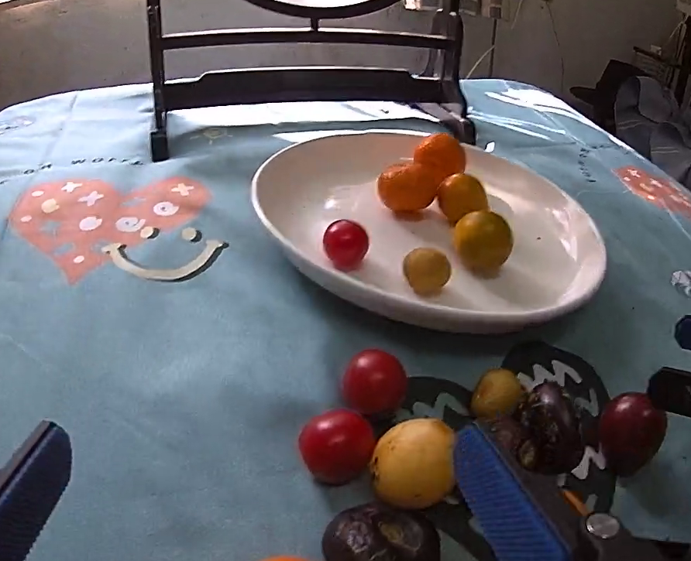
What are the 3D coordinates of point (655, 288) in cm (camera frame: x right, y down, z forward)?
(25.3, 0.5, 32.5)

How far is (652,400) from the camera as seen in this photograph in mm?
173

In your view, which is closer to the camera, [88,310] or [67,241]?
[88,310]

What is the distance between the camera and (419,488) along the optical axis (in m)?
0.164

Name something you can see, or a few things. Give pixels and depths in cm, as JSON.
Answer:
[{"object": "dark red plum", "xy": [630, 432], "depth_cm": 19.0}, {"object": "white plate", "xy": [562, 232], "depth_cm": 35.1}, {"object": "blue patterned tablecloth", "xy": [105, 354], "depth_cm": 21.7}, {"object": "yellow fruit", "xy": [414, 461], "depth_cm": 16.6}]

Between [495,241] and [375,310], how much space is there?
9.4 cm

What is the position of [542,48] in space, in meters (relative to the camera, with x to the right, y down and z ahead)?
(0.613, -0.677, 1.213)

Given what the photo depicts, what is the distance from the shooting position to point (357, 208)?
1.183 ft

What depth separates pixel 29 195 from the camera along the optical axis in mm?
314

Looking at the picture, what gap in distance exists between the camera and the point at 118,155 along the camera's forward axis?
408 millimetres

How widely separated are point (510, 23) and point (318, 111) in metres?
0.933

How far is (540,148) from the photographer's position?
52.0 cm

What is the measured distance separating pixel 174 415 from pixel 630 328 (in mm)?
291

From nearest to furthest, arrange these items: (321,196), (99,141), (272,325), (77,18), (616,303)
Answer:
1. (272,325)
2. (616,303)
3. (321,196)
4. (99,141)
5. (77,18)

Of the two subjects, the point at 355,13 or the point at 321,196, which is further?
the point at 355,13

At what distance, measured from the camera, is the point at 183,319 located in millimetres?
248

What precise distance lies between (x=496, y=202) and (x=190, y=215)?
253 millimetres

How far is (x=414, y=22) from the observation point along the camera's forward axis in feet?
3.564
